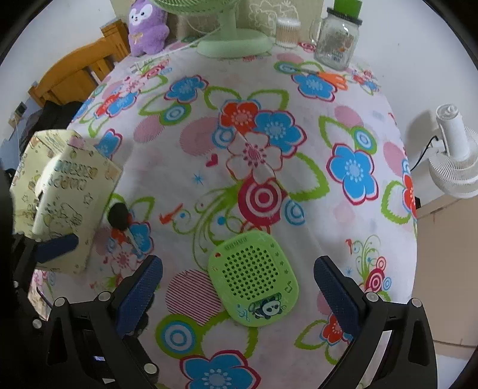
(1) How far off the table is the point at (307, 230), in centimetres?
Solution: 0.0 cm
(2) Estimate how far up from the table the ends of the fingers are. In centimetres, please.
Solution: 4.8 cm
